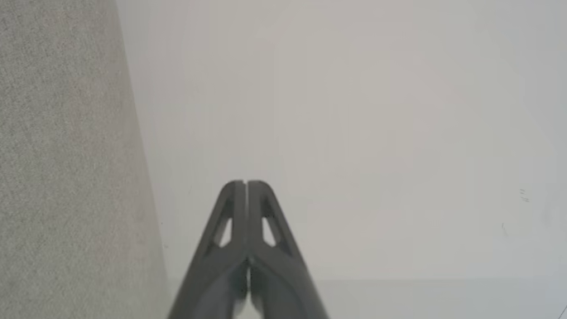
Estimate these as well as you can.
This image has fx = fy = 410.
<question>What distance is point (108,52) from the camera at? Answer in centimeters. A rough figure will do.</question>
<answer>Looks like 32 cm.</answer>
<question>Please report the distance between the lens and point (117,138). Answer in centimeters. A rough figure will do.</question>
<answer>35 cm from the camera.</answer>
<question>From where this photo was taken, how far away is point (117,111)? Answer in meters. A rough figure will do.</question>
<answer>Somewhere near 0.34 m.</answer>
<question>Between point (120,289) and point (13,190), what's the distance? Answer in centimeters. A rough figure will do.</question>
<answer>approx 17 cm</answer>
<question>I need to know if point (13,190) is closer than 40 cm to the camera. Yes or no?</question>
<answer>yes</answer>
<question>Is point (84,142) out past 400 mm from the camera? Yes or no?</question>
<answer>no</answer>
